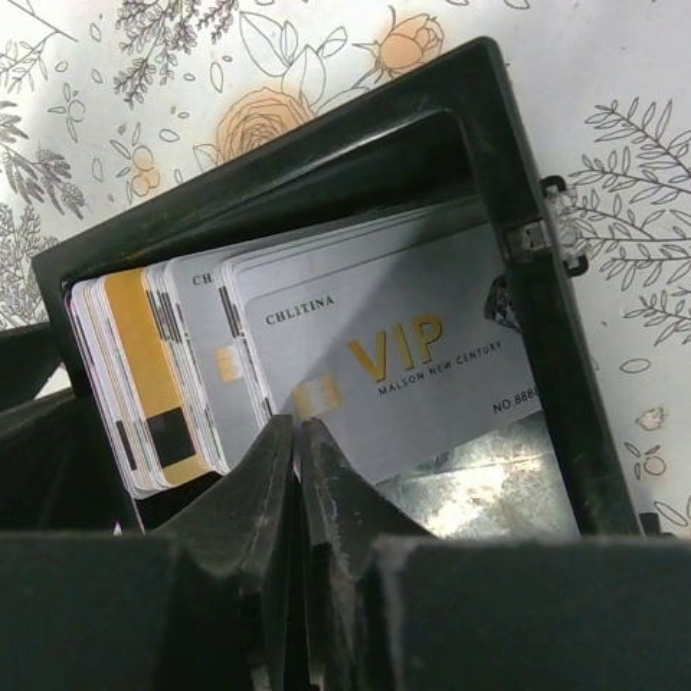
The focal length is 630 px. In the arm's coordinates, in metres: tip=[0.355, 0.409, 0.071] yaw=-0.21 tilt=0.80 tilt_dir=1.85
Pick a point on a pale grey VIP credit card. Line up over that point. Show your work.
Pale grey VIP credit card: pixel (390, 359)
Spot straight below the gripper: (383, 374)
Error right in the picture ≈ 0.019 m
Error up in the picture ≈ 0.016 m
Picture right, in the arm's axes = (cos(yaw), sin(yaw)) = (cos(-0.21), sin(-0.21)) = (0.978, -0.208)
Picture up, in the arm's axes = (-sin(yaw), cos(yaw)) = (0.208, 0.978)
Move = error right × picture right + error up × picture up = 0.019 × (0.978, -0.208) + 0.016 × (0.208, 0.978) = (0.022, 0.012) m
New position = tip + move = (0.355, 0.409) + (0.022, 0.012) = (0.377, 0.421) m
Distance to move = √(0.022² + 0.012²) = 0.025 m
Lined up already (within 0.02 m)? 0.025 ≥ 0.02, so no
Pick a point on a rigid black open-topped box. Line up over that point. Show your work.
Rigid black open-topped box: pixel (423, 137)
Spot straight below the gripper: (383, 374)
Error right in the picture ≈ 0.031 m
Error up in the picture ≈ 0.064 m
Picture right, in the arm's axes = (cos(yaw), sin(yaw)) = (cos(-0.21), sin(-0.21)) = (0.978, -0.208)
Picture up, in the arm's axes = (-sin(yaw), cos(yaw)) = (0.208, 0.978)
Move = error right × picture right + error up × picture up = 0.031 × (0.978, -0.208) + 0.064 × (0.208, 0.978) = (0.044, 0.056) m
New position = tip + move = (0.355, 0.409) + (0.044, 0.056) = (0.399, 0.465) m
Distance to move = √(0.044² + 0.056²) = 0.071 m
Lined up already (within 0.02 m)? 0.071 ≥ 0.02, so no
